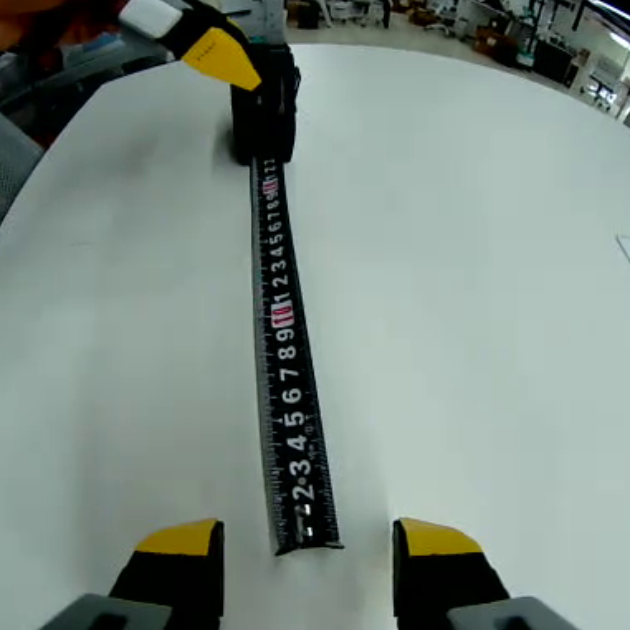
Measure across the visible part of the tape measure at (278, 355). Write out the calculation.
Physical size ≈ 2.4 cm
Edges: (257, 359), (309, 350)
Apparent size = √((309 − 257)² + (359 − 350)²) = 53 px
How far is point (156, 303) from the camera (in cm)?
17.4
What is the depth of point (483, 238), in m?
0.201
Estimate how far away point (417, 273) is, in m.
0.186
